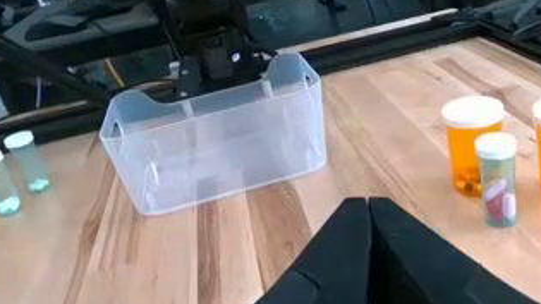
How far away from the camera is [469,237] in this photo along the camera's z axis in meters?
0.369

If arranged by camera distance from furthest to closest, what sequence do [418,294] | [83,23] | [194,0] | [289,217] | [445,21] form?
1. [83,23]
2. [445,21]
3. [194,0]
4. [289,217]
5. [418,294]

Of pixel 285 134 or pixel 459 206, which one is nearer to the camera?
pixel 459 206

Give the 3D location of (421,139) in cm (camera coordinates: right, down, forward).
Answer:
(14.2, -1.1, 51.0)

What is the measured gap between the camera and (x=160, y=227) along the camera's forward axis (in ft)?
1.566

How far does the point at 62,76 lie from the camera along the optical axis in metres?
0.707

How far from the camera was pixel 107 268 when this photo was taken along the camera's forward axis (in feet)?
1.444

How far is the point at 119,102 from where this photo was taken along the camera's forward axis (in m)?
0.563

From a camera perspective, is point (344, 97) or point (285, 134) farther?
point (344, 97)

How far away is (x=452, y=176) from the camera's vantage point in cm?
44.2

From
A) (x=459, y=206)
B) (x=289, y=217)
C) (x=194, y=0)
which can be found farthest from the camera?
(x=194, y=0)

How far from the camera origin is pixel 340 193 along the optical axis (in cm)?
45.8

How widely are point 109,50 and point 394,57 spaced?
578 millimetres

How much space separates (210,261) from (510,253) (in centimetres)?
20.9

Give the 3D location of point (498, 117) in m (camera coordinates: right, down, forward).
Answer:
(0.165, -0.025, 0.386)

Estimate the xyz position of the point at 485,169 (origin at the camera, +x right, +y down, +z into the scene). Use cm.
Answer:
(14.2, 1.1, 35.6)

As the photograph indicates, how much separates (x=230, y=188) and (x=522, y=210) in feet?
0.812

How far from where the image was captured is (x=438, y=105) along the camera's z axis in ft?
1.876

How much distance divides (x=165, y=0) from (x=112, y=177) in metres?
0.190

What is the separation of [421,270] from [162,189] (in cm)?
44.9

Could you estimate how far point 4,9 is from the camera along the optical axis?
343.2 centimetres

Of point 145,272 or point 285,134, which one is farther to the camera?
point 285,134

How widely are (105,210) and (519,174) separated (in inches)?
14.27
